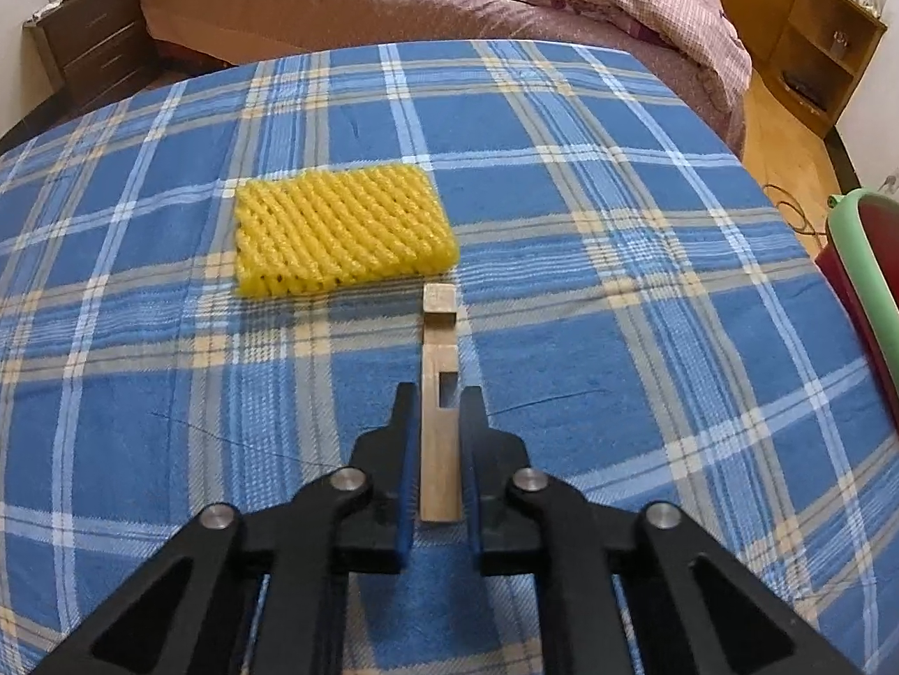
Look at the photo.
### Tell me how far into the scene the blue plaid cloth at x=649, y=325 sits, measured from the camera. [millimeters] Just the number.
149

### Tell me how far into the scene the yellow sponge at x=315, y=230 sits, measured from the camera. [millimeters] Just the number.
147

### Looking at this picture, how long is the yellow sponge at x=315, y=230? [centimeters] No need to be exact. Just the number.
8

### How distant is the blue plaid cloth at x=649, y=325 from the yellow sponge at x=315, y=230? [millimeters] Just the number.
128

